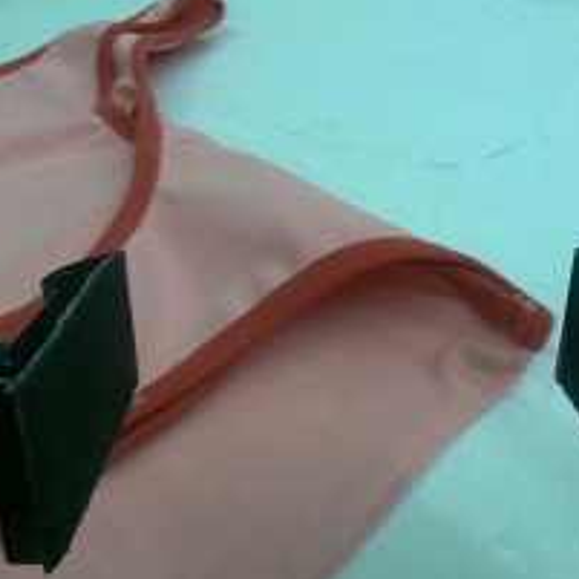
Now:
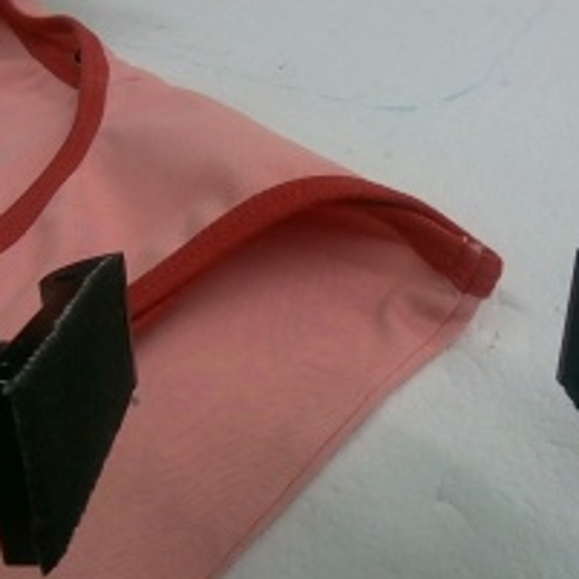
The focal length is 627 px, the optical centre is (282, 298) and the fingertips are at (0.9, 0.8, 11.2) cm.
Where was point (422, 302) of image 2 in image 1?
[477, 355]
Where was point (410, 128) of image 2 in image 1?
[456, 184]
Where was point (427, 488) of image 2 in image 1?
[490, 533]
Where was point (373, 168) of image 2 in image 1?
[422, 225]
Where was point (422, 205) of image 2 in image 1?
[474, 263]
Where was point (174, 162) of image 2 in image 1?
[234, 223]
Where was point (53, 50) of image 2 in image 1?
[111, 107]
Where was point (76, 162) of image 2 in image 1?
[137, 219]
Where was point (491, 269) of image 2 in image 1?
[542, 324]
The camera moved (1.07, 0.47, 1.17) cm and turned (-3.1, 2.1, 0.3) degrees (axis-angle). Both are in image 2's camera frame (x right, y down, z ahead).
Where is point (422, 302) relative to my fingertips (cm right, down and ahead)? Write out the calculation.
Match in image 1: (477, 355)
Lens distortion: small
Corrected for the turn = (477, 355) rotated by (3.1, -2.1, -0.3) degrees = (452, 320)
Parallax in x = 452 − 422 = 30 px
Pixels from centre = 452 − 282 = 170 px
Depth = (focal length × move right − pixels from centre × move ahead) ÷ parallax = (627 × 1.07 − 170 × 1.17) ÷ 30 = (670.89 − 198.9) ÷ 30 = 471.99 ÷ 30 = 15.7 cm
Right of the camera = (x − centre x) × depth ÷ focal length = (422 − 282) × 15.7 ÷ 627 = 3.5 cm
Down from the camera = (y − centre y) × depth ÷ focal length = (302 − 298) × 15.7 ÷ 627 = 0.1 cm
From the fingertips = (right, down, depth) − fingertips = (3.5, 0.1, 15.7) − (0.9, 0.8, 11.2) = (2.6, -0.7, 4.5) cm
Between the fingers? no
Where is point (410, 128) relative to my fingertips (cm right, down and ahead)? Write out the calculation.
Match in image 1: (456, 184)
Lens distortion: small
Corrected for the turn = (456, 184) rotated by (3.1, -2.1, -0.3) degrees = (433, 149)
Parallax in x = 433 − 410 = 23 px
Pixels from centre = 433 − 282 = 151 px
Depth = (focal length × move right − pixels from centre × move ahead) ÷ parallax = (627 × 1.07 − 151 × 1.17) ÷ 23 = (670.89 − 176.67) ÷ 23 = 494.22 ÷ 23 = 21.5 cm
Right of the camera = (x − centre x) × depth ÷ focal length = (410 − 282) × 21.5 ÷ 627 = 4.4 cm
Down from the camera = (y − centre y) × depth ÷ focal length = (128 − 298) × 21.5 ÷ 627 = -5.8 cm
From the fingertips = (right, down, depth) − fingertips = (4.4, -5.8, 21.5) − (0.9, 0.8, 11.2) = (3.5, -6.6, 10.3) cm
Between the fingers? no
